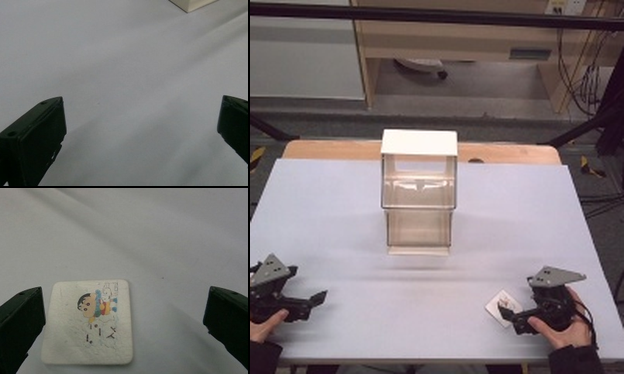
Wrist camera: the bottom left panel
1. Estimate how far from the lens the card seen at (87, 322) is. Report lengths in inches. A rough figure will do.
4 inches.
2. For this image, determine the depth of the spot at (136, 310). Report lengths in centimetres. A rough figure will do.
Close to 12 centimetres.
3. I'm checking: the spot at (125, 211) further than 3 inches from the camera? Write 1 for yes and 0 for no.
1
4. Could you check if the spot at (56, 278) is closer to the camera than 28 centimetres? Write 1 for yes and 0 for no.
1
